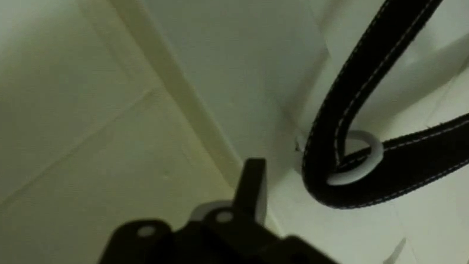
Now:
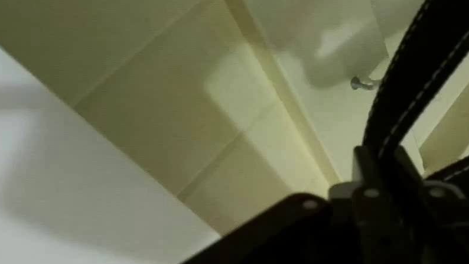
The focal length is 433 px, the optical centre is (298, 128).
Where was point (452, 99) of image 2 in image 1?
[465, 259]
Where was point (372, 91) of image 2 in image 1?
out of view
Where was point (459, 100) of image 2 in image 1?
out of view
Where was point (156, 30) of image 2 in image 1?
out of view
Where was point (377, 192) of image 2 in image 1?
on the gripper
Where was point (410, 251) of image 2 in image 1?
on the gripper
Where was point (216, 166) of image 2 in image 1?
out of view
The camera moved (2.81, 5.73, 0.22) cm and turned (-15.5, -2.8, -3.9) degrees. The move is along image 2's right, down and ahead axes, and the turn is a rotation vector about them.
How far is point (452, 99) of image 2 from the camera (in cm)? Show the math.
In image 1: (465, 259)
Lens distortion: small
Without the rotation = (465, 259) rotated by (15.5, 2.8, 3.9) degrees = (476, 151)
Disparity in y = 151 - 99 = 52 px
Pixels from centre = 151 - 128 = 23 px
Depth = (focal length * move down - pixels from centre * move ahead) / disparity = (433 * 5.73 - 23 * 0.22) / 52 = (2481.09 - 5.06) / 52 = 2476.03 / 52 = 47.6 cm
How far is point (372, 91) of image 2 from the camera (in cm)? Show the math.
In image 1: out of view, so can't triangulate
Depth ~ 33.5 cm
